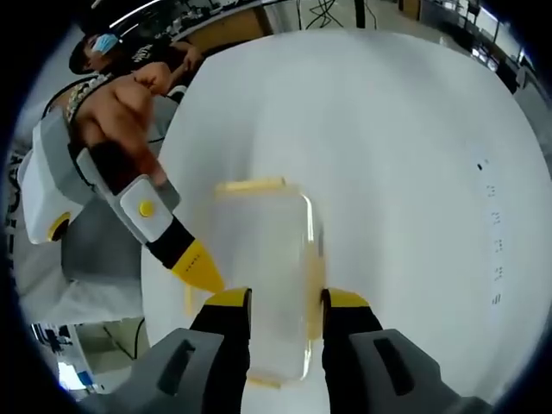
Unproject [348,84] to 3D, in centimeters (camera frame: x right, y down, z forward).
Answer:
(11.1, -21.1, 24.0)

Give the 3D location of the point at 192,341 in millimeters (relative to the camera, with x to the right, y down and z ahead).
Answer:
(-34, 50, 50)

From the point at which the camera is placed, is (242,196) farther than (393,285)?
Yes

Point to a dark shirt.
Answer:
(147, 53)

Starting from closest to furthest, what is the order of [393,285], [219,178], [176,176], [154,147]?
1. [393,285]
2. [219,178]
3. [176,176]
4. [154,147]

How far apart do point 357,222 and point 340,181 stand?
51mm

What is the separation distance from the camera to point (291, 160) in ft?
0.743

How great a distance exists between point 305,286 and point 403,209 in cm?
14.2

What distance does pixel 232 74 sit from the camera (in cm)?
32.7

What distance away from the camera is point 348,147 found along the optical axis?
8.36 inches

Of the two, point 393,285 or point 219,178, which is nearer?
point 393,285

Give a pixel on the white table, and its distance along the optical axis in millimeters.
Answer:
(414, 155), 187 millimeters

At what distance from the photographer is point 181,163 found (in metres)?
0.282

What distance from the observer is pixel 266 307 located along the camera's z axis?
0.622 feet

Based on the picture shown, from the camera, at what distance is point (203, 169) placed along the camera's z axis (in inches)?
10.33

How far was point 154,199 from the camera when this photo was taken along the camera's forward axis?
0.074 m

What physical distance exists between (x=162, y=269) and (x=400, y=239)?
339 mm

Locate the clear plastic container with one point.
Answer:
[263,267]

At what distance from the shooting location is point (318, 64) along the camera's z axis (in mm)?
271

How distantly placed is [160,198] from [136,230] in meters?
0.022
